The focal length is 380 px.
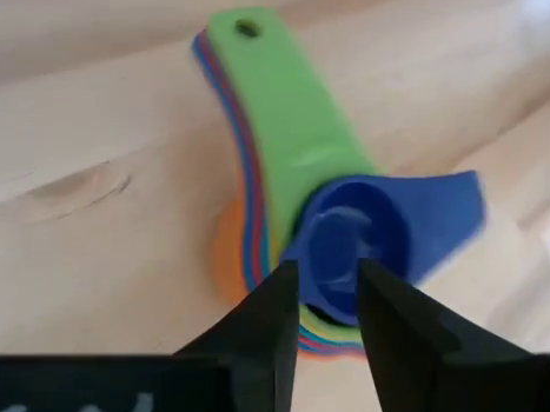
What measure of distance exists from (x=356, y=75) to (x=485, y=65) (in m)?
0.140

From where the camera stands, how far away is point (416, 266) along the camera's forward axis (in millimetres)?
145

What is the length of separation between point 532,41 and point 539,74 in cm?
3.1

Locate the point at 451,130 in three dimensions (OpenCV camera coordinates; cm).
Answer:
(13.2, -5.7, 27.8)

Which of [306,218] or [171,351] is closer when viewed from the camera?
[306,218]

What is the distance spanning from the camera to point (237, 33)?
0.146 meters

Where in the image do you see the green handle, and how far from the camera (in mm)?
(273, 124), 140 mm

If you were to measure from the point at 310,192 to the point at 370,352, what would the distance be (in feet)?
0.205

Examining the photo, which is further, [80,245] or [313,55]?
[313,55]

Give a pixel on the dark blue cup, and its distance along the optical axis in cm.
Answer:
(340, 240), 14.5 cm

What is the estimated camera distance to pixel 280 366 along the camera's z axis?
62mm

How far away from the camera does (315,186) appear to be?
0.139 m

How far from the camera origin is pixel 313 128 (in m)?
0.145

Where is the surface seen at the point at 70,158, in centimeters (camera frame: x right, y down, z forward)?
(-8.8, -2.0, 16.8)

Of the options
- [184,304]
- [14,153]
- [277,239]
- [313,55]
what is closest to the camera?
[277,239]

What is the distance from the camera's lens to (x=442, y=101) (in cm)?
27.6

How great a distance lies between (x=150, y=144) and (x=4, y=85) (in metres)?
0.060

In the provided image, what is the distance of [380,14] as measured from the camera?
10.12 inches

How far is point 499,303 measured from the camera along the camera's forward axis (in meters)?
0.284
